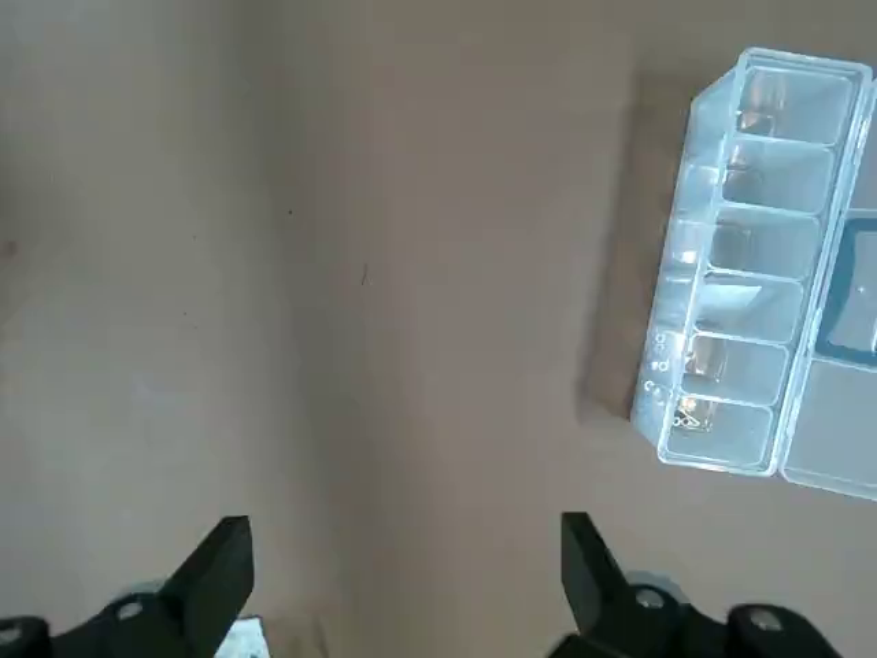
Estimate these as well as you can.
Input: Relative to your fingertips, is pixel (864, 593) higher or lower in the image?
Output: lower
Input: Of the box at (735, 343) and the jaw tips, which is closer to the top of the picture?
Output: the box at (735, 343)
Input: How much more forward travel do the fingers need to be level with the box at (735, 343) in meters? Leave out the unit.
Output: 0.346
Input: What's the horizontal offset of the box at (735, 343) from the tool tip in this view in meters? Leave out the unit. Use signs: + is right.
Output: 0.286
